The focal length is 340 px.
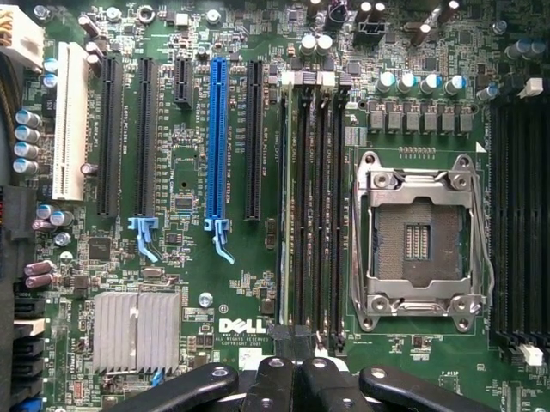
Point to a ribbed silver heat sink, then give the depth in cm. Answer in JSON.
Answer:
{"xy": [136, 330], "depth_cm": 18.5}

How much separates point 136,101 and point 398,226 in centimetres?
16.9

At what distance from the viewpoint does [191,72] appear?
19.4 cm

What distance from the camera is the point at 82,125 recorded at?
0.192 m

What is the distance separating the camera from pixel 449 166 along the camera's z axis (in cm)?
19.9

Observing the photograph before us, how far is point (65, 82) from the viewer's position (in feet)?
0.601

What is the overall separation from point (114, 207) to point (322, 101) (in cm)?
13.1

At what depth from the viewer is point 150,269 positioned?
19.2 centimetres

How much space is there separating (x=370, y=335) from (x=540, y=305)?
0.101 metres

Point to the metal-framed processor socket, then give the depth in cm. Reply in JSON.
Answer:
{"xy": [418, 240], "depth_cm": 19.5}

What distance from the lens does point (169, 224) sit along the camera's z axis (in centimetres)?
19.5

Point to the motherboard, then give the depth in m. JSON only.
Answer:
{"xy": [189, 283], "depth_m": 0.194}

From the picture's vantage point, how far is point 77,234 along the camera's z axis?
0.194 metres

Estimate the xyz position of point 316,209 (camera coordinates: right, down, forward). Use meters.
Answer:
(0.024, 0.000, 0.195)

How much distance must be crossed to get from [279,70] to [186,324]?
0.157 meters

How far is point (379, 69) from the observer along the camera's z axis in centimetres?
20.0

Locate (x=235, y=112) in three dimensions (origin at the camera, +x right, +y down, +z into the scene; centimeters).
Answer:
(-2.2, -5.7, 19.8)
